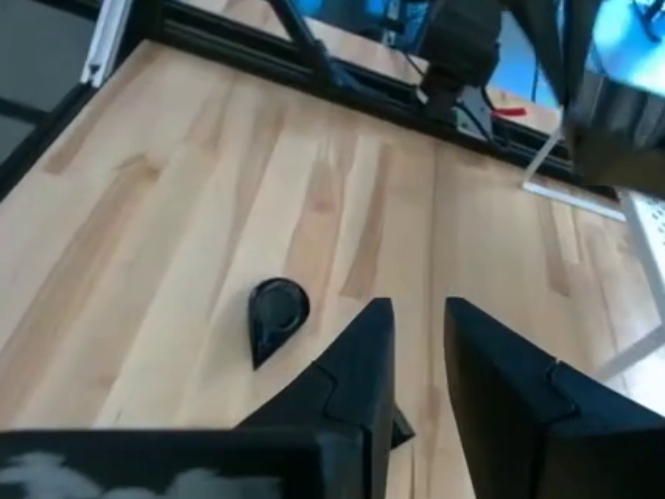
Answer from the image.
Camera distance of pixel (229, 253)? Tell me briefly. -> Along the camera's viewing axis, pixel (229, 253) is 45.7 cm out.
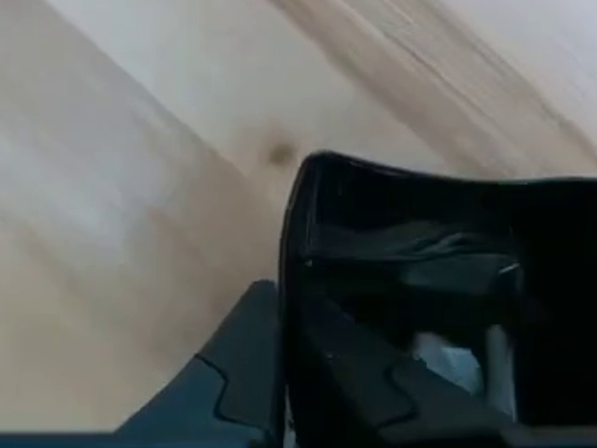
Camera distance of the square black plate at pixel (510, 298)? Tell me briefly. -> Along the camera's viewing axis, the square black plate at pixel (510, 298) is 13.9 cm out.
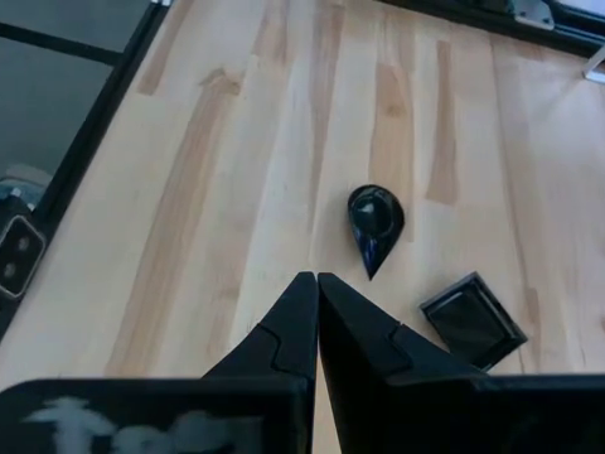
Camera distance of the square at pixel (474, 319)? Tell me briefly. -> Along the camera's viewing axis, the square at pixel (474, 319) is 31.6 cm out.
